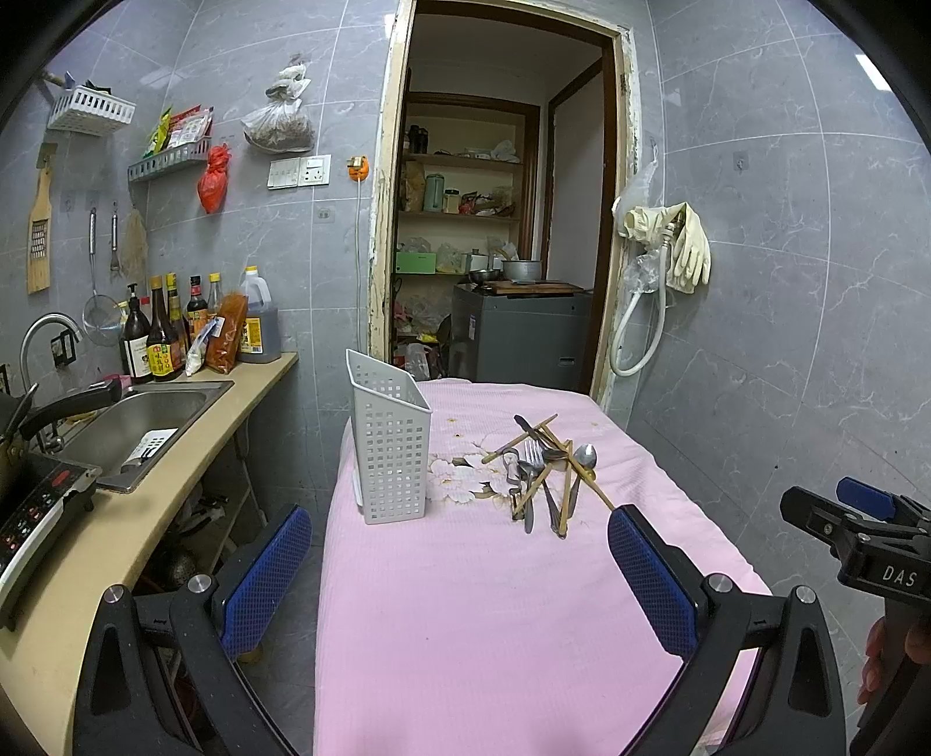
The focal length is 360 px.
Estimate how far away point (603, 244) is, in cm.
100.6
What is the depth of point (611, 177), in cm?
89.4
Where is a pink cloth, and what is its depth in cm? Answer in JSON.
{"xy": [466, 634], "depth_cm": 25.8}
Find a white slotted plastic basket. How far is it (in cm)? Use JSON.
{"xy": [393, 413], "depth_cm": 32.4}
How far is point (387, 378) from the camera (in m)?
0.422
